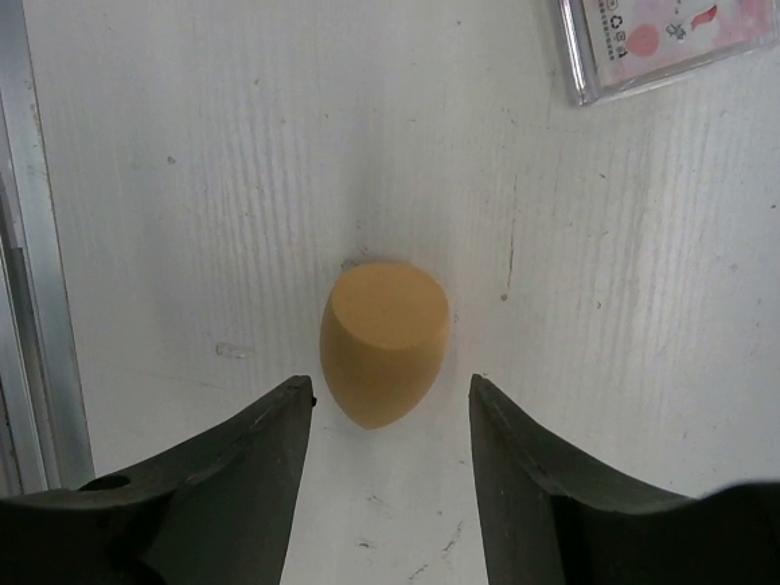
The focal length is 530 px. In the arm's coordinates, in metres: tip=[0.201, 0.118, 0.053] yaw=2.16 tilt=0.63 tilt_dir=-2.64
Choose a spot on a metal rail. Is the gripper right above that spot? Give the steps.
Metal rail: at (14, 269)
Spot straight below the gripper: (387, 383)
Gap right in the image ≈ -0.129 m
Gap up in the image ≈ 0.028 m
Image right, in the arm's axes = (cos(yaw), sin(yaw)) = (cos(2.16), sin(2.16)) = (-0.556, 0.831)
Image up, in the arm's axes = (-sin(yaw), cos(yaw)) = (-0.831, -0.556)
Move = gap right * image right + gap up * image up = -0.129 * (-0.556, 0.831) + 0.028 * (-0.831, -0.556) = (0.048, -0.123) m
Target = tip + move = (0.201, 0.118) + (0.048, -0.123) = (0.249, -0.005) m
Distance to move = sqrt(0.048^2 + (-0.123)^2) = 0.132 m
Lined up (within 0.02 m)? 0.132 >= 0.02, so no
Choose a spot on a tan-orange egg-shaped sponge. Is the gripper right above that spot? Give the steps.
Tan-orange egg-shaped sponge: at (382, 340)
Spot straight below the gripper: (387, 383)
Gap right in the image ≈ -0.002 m
Gap up in the image ≈ 0.013 m
Image right, in the arm's axes = (cos(yaw), sin(yaw)) = (cos(2.16), sin(2.16)) = (-0.556, 0.831)
Image up, in the arm's axes = (-sin(yaw), cos(yaw)) = (-0.831, -0.556)
Move = gap right * image right + gap up * image up = -0.002 * (-0.556, 0.831) + 0.013 * (-0.831, -0.556) = (-0.010, -0.009) m
Target = tip + move = (0.201, 0.118) + (-0.010, -0.009) = (0.191, 0.109) m
Distance to move = sqrt((-0.010)^2 + (-0.009)^2) = 0.013 m
Lined up (within 0.02 m)? 0.013 < 0.02, so yes
